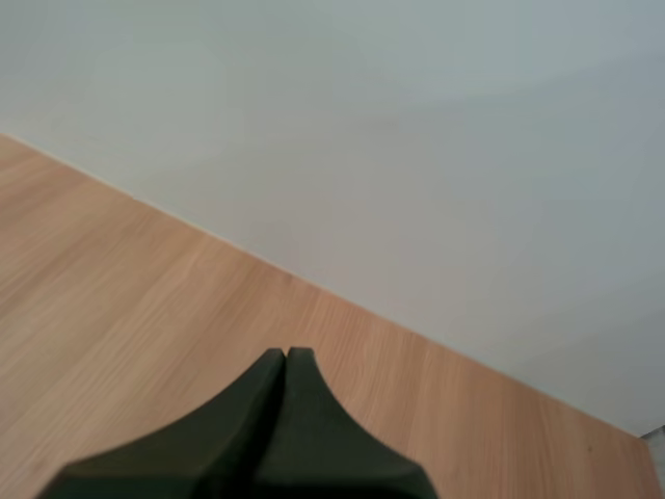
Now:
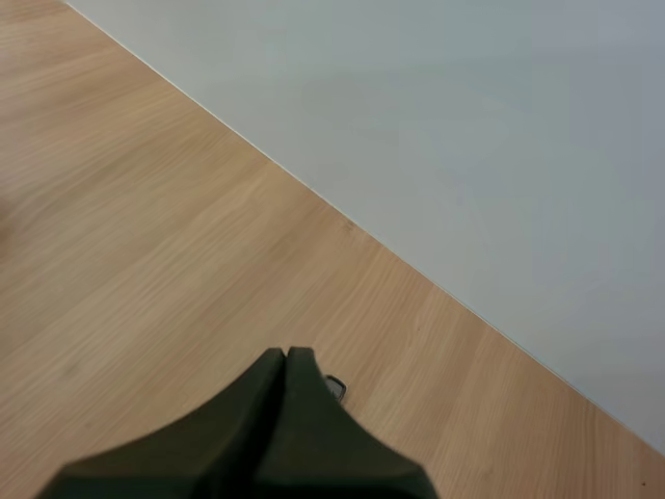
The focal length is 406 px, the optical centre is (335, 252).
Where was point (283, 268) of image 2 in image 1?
[233, 328]
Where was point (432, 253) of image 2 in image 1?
[366, 286]
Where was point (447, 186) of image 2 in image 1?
[363, 226]
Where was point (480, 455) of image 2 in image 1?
[446, 460]
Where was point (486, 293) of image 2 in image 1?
[420, 312]
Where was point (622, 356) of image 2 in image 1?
[542, 340]
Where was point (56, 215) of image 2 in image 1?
[0, 322]
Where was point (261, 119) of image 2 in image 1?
[190, 197]
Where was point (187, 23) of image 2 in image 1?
[107, 126]
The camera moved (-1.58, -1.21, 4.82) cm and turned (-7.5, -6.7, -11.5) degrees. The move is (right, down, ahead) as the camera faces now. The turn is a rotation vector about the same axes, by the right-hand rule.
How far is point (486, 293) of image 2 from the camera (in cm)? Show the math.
Match in image 1: (420, 312)
Lens distortion: small
With the camera's turn undone = (420, 312) rotated by (7.5, 6.7, 11.5) degrees = (460, 280)
Disparity in x = 460 − 486 = -26 px
Pixels from centre = 460 − 335 = 125 px
Depth = (focal length × move right − pixels from centre × move ahead) / disparity = (406 × (-1.58) − 125 × 4.82) / (-26) = (-641.48 − 602.5) / (-26) = -1243.98 / (-26) = 47.8 cm
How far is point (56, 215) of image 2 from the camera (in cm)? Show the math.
Match in image 1: (0, 322)
Lens distortion: small
With the camera's turn undone = (0, 322) rotated by (7.5, 6.7, 11.5) degrees = (72, 207)
Disparity in x = 72 − 56 = 16 px
Pixels from centre = 72 − 335 = -263 px
Depth = (focal length × move right − pixels from centre × move ahead) / disparity = (406 × (-1.58) − (-263) × 4.82) / 16 = (-641.48 − (-1267.66)) / 16 = 626.18 / 16 = 39.1 cm
